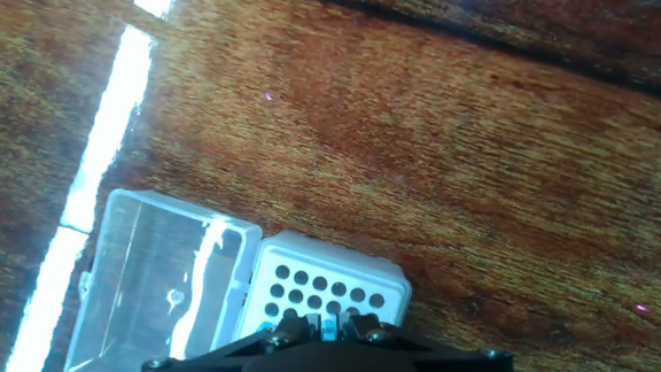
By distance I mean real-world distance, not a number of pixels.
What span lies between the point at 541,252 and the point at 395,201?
0.095 m

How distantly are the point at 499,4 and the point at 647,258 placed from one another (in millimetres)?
181

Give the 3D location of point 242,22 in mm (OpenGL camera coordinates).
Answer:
(-56, 104, -330)

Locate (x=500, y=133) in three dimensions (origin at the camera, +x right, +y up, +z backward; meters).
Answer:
(0.106, 0.032, -0.321)

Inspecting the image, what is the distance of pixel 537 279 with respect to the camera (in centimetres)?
32.4

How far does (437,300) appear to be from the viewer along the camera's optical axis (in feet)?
1.081

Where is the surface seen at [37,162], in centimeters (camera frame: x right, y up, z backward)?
(-19.3, 1.6, -34.6)

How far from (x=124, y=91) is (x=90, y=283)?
0.128 m

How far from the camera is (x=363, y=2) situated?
1.060ft

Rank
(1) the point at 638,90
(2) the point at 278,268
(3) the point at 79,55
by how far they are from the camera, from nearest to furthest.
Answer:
1. (2) the point at 278,268
2. (1) the point at 638,90
3. (3) the point at 79,55

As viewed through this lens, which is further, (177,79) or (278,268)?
(177,79)

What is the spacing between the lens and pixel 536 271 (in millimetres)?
323

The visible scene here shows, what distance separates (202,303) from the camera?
13.45 inches

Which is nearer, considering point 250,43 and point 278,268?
point 278,268

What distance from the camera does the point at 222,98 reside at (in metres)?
0.334

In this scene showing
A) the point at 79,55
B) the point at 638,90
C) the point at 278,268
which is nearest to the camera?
the point at 278,268

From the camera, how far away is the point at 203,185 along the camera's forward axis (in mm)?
338

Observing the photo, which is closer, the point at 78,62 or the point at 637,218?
the point at 637,218

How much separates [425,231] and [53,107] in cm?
25.5

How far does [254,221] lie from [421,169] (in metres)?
0.113

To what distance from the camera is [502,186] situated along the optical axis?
1.058ft

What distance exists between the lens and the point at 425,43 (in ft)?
1.054

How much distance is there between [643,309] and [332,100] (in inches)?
9.15
